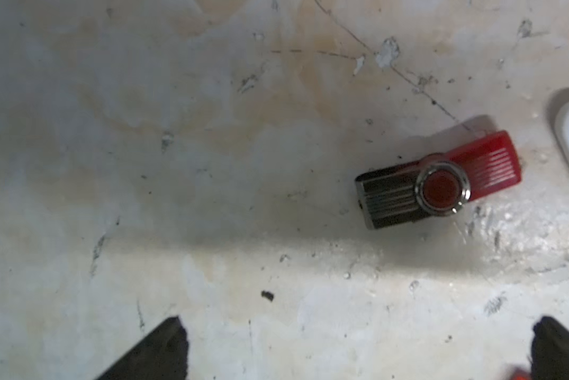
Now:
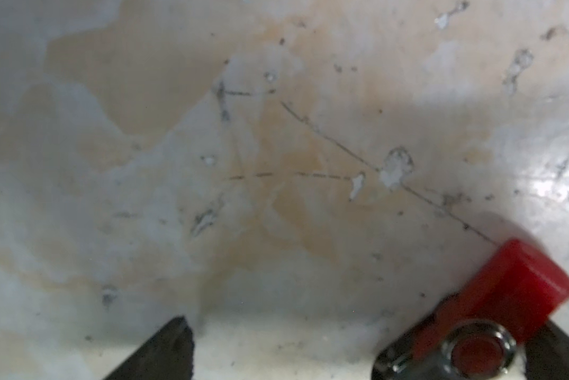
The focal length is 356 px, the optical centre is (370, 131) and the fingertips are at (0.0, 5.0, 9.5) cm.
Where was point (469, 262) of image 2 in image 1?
[434, 131]
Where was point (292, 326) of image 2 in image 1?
[301, 177]
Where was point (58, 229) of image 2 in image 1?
[140, 82]
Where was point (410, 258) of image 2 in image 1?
[392, 125]
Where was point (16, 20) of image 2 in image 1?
out of view
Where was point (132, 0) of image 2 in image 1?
out of view
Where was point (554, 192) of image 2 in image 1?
[495, 80]
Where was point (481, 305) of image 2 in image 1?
[451, 160]
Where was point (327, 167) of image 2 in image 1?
[340, 49]
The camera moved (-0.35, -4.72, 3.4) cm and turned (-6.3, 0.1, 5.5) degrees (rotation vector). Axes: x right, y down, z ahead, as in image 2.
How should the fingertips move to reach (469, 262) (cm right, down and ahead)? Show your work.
Same point in image 1: (434, 131)
Lens distortion: small
Corrected for the turn = (434, 131) rotated by (6.3, -0.1, -5.5) degrees = (432, 86)
Shift in y = 86 − 262 = -176 px
Pixels from centre = 86 − 131 = -45 px
Depth = (focal length × move down − pixels from centre × move ahead) ÷ shift = (356 × (-4.72) − (-45) × 3.4) ÷ (-176) = (-1680.32 − (-153)) ÷ (-176) = -1527.32 ÷ (-176) = 8.7 cm
Right of the camera ≈ 2.4 cm
Down from the camera ≈ 3.0 cm
Offset = (right, down, depth) − fingertips = (2.4, 3.0, 8.7) − (0.0, 5.0, 9.5) = (2.4, -2.0, -0.8) cm
Would closing now pinch that exact spot? no
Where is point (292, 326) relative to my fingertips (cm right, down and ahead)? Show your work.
Same point in image 1: (301, 177)
Lens distortion: small
Corrected for the turn = (301, 177) rotated by (6.3, -0.1, -5.5) degrees = (304, 144)
Shift in y = 144 − 326 = -182 px
Pixels from centre = 144 − 131 = 13 px
Depth = (focal length × move down − pixels from centre × move ahead) ÷ shift = (356 × (-4.72) − 13 × 3.4) ÷ (-182) = (-1680.32 − 44.2) ÷ (-182) = -1724.52 ÷ (-182) = 9.5 cm
Right of the camera ≈ -2.1 cm
Down from the camera ≈ 4.8 cm
Offset = (right, down, depth) − fingertips = (-2.1, 4.8, 9.5) − (0.0, 5.0, 9.5) = (-2.1, -0.2, 0.0) cm
Would closing now pinch that exact spot? maybe
